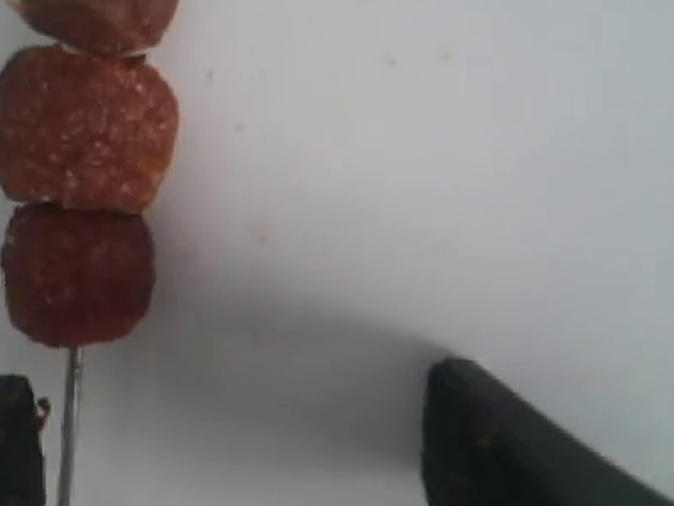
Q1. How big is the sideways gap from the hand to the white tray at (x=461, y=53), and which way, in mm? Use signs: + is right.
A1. +31

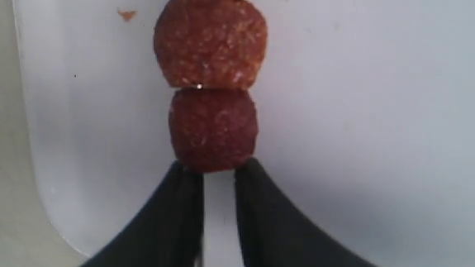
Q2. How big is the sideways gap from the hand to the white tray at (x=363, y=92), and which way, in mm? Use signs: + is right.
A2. +39

